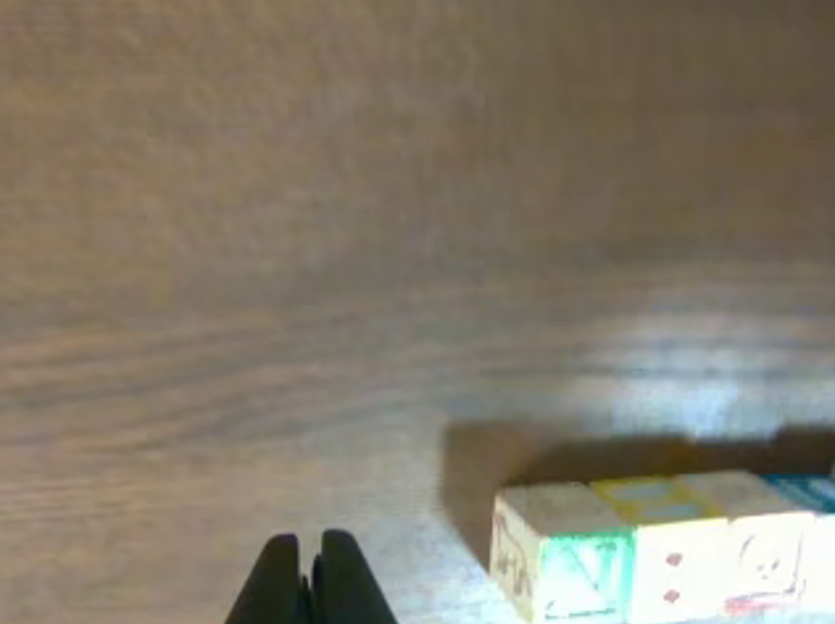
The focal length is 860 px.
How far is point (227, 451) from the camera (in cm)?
24.0
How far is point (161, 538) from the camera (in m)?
0.24
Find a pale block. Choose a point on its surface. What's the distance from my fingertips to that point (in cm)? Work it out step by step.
Where the fingertips would meet: at (308, 578), depth ~ 9.5 cm
Pale block: at (559, 567), depth ~ 23.6 cm
Forward = object depth - fingertip depth = 23.6 - 9.5 = 14.1 cm
Right of the fingertips ~ 6.8 cm
Down from the fingertips ~ 4.7 cm
Total distance = sqrt(forward**2 + right**2 + down**2) = sqrt(14.1**2 + 6.8**2 + 4.7**2) = 16.3 cm
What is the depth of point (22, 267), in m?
0.22
